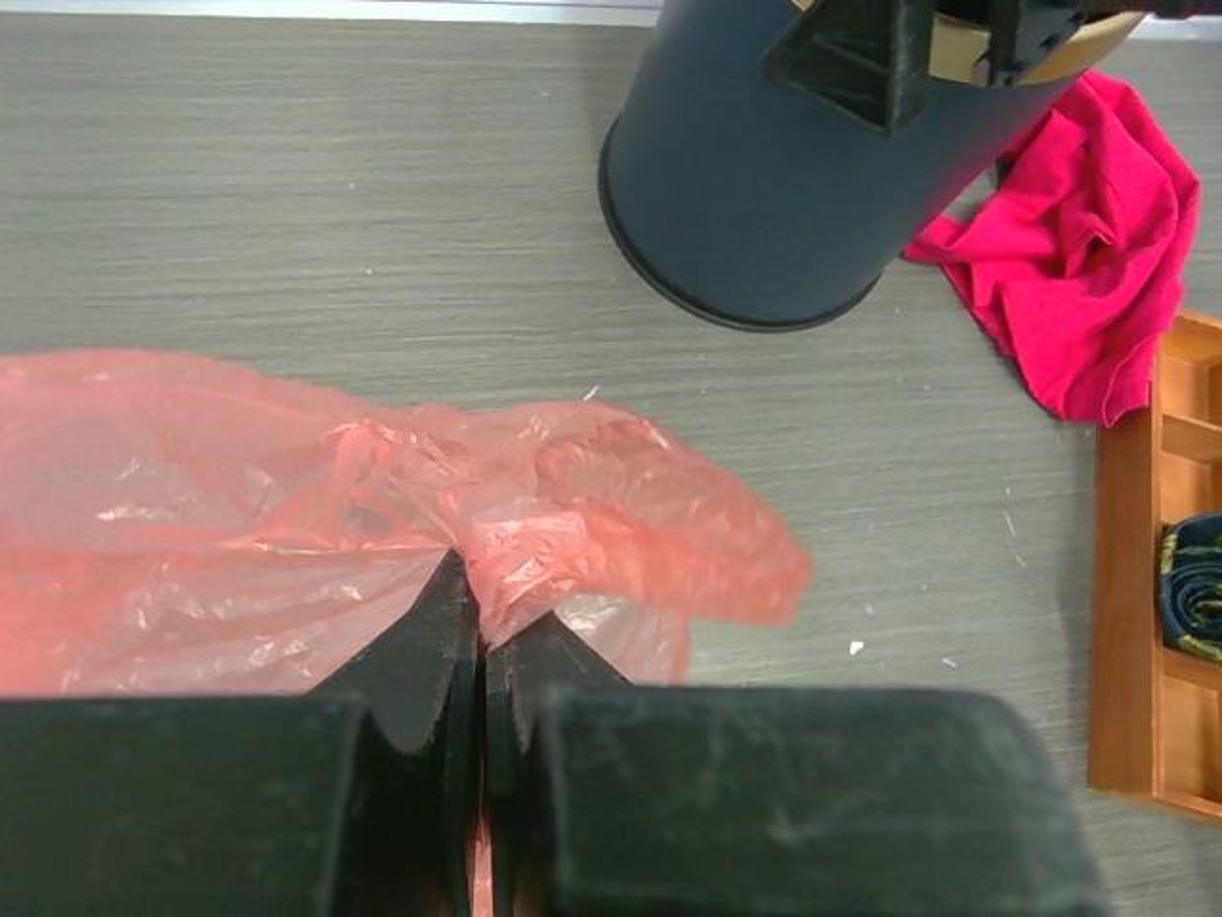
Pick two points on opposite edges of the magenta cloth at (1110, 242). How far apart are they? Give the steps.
Actual size ≈ 19.3 cm
Edges: (1003, 348), (1189, 167)
Size in the image = sqrt((1189 - 1003)^2 + (348 - 167)^2) = 260 px
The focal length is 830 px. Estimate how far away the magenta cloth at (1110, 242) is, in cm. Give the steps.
Distance from the camera = focal length * actual size / size in the image = 830 * 19.3 / 260 = 61.6 cm
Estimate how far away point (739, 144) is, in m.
0.462
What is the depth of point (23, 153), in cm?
58.2
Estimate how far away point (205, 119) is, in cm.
60.6
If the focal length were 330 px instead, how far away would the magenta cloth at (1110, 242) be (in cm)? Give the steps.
Distance from the camera = focal length * actual size / size in the image = 330 * 19.3 / 260 = 24.5 cm
